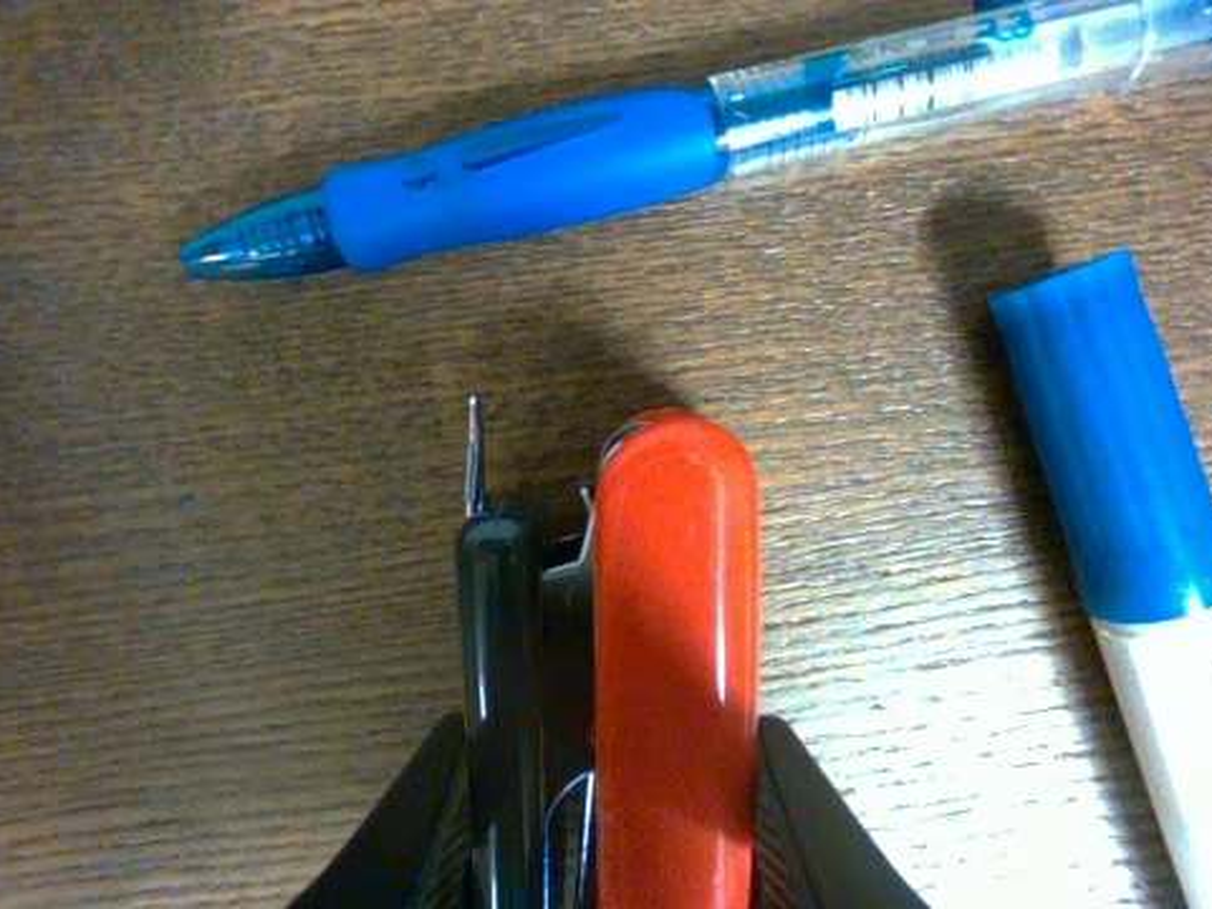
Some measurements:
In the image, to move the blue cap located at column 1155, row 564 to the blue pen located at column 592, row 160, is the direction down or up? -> Up
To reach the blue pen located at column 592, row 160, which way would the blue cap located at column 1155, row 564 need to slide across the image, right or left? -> Left
